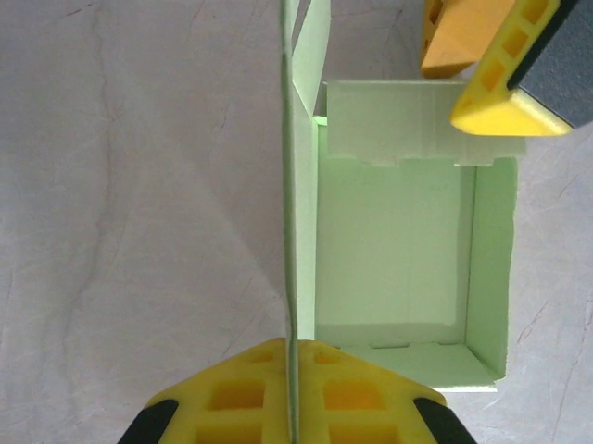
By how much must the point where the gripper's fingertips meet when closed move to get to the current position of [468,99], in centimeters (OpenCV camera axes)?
(6.9, -8.4, 4.9)

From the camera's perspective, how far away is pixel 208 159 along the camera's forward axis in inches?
9.14

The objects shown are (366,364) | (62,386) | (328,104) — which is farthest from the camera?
(62,386)

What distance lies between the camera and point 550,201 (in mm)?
225

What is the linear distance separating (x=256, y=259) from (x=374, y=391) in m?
0.17

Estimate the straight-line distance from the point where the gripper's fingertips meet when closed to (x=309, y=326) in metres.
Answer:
0.15

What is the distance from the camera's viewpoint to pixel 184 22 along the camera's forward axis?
0.22 metres

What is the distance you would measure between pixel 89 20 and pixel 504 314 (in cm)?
30.4

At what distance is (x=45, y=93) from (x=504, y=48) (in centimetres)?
25.6

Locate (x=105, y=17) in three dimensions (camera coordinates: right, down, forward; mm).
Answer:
(-116, -128, 224)

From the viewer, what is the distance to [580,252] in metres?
0.23

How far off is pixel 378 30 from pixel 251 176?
0.12 meters

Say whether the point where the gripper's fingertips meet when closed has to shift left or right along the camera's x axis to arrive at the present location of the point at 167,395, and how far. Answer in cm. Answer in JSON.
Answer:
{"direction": "left", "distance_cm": 2.3}

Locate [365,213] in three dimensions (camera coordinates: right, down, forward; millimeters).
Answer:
(47, -6, 231)

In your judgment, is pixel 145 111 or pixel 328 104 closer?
pixel 328 104

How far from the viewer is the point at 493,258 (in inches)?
8.27

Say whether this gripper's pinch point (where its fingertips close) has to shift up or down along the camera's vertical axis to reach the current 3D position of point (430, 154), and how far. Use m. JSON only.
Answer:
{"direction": "up", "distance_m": 0.067}

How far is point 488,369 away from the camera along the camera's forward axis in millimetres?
211

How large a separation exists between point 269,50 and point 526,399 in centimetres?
28.4

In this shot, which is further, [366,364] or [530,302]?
[530,302]

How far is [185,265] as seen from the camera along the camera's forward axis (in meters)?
0.24

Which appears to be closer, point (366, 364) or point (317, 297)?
point (366, 364)

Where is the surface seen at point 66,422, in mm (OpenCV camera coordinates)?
(-163, 144, 260)

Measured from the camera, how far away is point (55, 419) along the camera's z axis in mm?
260

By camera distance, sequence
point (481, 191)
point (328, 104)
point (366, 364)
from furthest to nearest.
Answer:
point (481, 191), point (328, 104), point (366, 364)

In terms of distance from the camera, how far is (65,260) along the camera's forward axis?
0.804 ft

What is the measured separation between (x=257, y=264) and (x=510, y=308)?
0.552 feet
